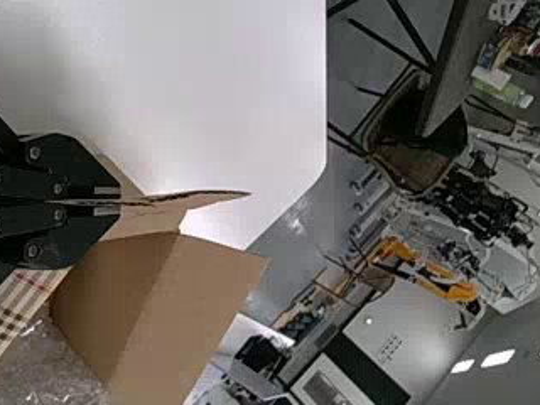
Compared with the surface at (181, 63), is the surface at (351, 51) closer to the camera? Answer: No
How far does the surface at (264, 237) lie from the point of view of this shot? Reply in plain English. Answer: Its depth is about 2.77 m.
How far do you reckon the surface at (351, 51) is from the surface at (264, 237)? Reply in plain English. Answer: Somewhere around 1.42 m.
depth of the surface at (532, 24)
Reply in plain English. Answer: The camera is 1.05 m from the surface at (532, 24).
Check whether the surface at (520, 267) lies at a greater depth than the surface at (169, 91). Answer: Yes
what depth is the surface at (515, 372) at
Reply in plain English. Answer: I'd say 5.22 m.
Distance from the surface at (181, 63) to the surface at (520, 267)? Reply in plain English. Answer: I get 6.67 m.
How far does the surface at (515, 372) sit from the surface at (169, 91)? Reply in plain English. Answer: Around 6.59 m, point to point.
